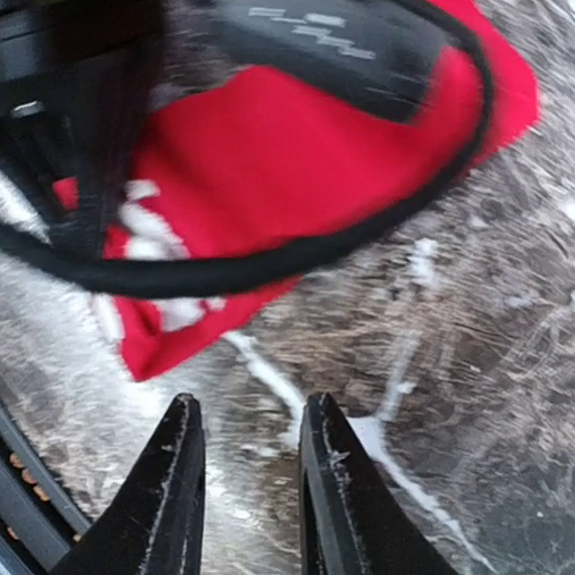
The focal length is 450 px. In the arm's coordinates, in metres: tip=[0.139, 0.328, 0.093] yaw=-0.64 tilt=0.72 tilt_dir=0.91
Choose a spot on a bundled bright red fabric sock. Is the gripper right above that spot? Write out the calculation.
Bundled bright red fabric sock: pixel (259, 161)
Going straight down, the gripper lands at: (251, 366)
Offset right in the image ≈ 0.003 m
Offset up in the image ≈ 0.073 m
Image right, in the arm's axes = (cos(yaw), sin(yaw)) = (cos(-0.64), sin(-0.64)) = (0.802, -0.597)
Image up, in the arm's axes = (-sin(yaw), cos(yaw)) = (0.597, 0.802)
Move = offset right × image right + offset up × image up = 0.003 × (0.802, -0.597) + 0.073 × (0.597, 0.802) = (0.046, 0.057) m
Goal = tip + move = (0.139, 0.328) + (0.046, 0.057) = (0.185, 0.385) m
Distance to move = √(0.046² + 0.057²) = 0.073 m
Lined up (within 0.02 m)? 0.073 ≥ 0.02, so no
